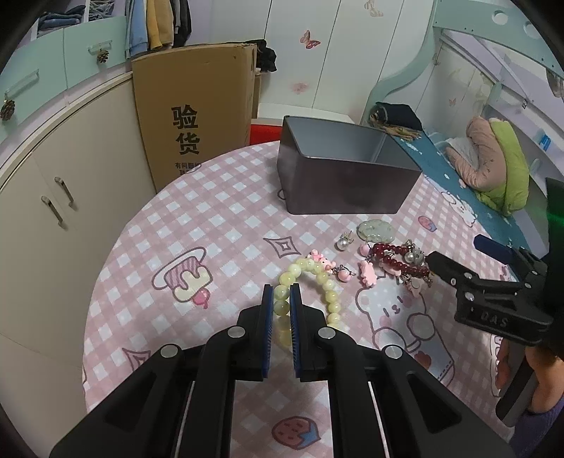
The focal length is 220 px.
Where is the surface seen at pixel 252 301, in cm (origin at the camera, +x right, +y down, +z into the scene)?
(-2.4, 4.9, 15.9)

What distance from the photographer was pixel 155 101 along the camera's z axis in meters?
0.594

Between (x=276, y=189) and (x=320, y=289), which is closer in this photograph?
(x=320, y=289)

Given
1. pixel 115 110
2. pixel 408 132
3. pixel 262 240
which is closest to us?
pixel 262 240

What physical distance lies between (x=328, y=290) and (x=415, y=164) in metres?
0.172

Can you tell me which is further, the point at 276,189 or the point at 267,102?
the point at 267,102

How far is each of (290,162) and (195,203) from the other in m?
0.105

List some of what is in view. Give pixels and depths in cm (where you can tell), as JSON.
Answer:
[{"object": "pearl earring", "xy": [343, 242], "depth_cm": 19.6}, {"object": "pink checked tablecloth", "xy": [219, 226], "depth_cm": 19.8}, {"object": "open grey box", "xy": [338, 176], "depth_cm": 18.6}, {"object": "cardboard box", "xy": [197, 113], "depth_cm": 66.7}, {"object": "pale yellow bead bracelet", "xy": [326, 282]}]

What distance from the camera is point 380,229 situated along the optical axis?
21.4 cm

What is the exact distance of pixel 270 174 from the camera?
0.255 metres

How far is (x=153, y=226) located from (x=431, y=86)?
1888mm

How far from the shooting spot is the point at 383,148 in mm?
258

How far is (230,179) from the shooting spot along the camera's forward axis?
241mm

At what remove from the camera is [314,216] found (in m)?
0.222

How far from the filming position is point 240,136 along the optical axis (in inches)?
30.48

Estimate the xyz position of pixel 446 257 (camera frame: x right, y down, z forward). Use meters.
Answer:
(0.134, 0.017, 0.142)

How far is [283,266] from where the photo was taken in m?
0.181

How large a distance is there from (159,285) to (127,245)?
0.196ft
